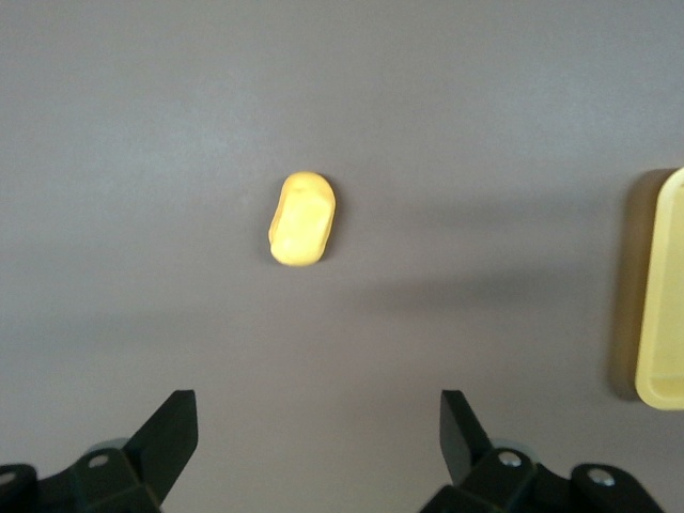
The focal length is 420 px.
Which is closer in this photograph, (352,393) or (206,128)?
(206,128)

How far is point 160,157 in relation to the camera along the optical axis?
0.42 m

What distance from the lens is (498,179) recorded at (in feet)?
1.38

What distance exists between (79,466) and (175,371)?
391mm

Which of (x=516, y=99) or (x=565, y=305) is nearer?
(x=516, y=99)

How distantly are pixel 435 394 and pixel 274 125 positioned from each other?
339mm

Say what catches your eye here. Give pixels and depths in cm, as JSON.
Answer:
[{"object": "potato", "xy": [301, 220], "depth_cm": 39.0}]

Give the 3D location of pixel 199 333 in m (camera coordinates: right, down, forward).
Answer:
(-0.162, 0.081, 0.458)

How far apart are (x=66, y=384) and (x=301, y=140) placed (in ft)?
1.27

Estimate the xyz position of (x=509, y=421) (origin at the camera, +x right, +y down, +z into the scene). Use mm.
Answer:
(187, 184, 470)

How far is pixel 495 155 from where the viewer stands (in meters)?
0.42

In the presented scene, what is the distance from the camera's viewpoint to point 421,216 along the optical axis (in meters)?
0.43

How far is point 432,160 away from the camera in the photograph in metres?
0.42

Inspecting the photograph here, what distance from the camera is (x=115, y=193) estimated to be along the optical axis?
43.0 cm

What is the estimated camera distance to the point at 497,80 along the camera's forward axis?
402mm

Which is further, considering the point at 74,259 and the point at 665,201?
the point at 74,259

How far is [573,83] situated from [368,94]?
0.20 m

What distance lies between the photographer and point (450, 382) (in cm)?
46.3
